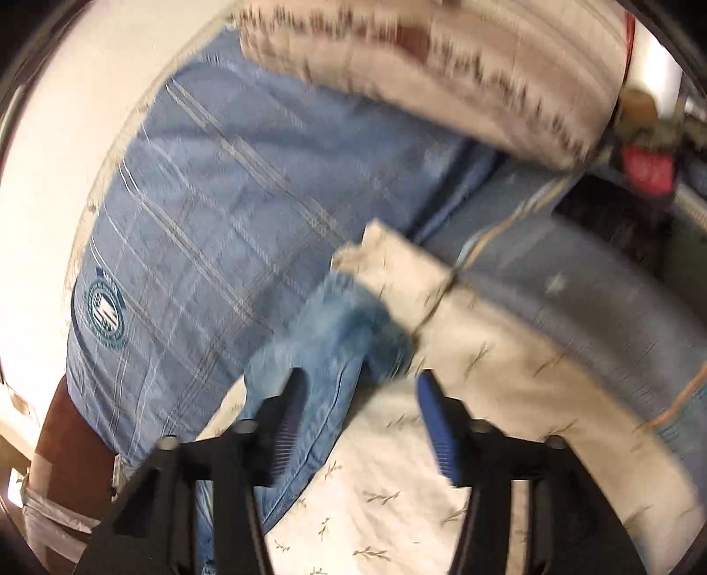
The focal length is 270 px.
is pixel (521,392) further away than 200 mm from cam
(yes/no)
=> no
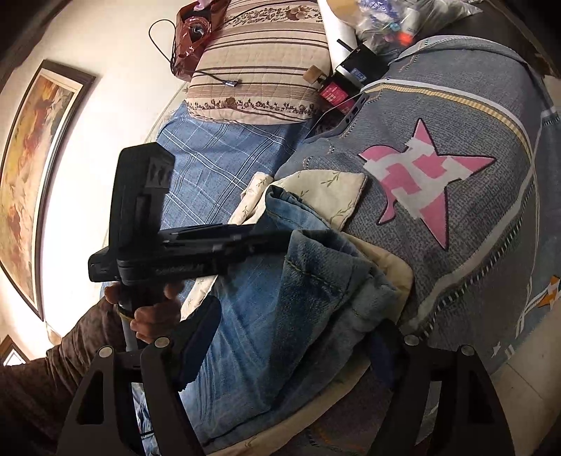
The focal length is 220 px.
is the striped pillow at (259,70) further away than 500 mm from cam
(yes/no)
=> no
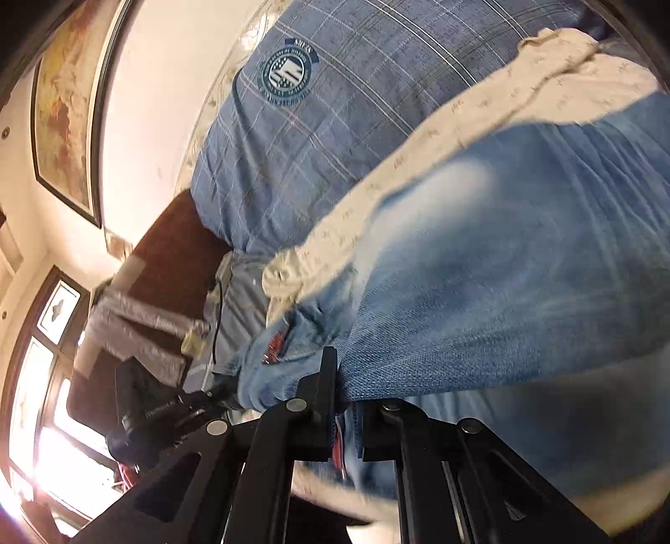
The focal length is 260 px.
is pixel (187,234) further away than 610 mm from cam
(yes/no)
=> yes
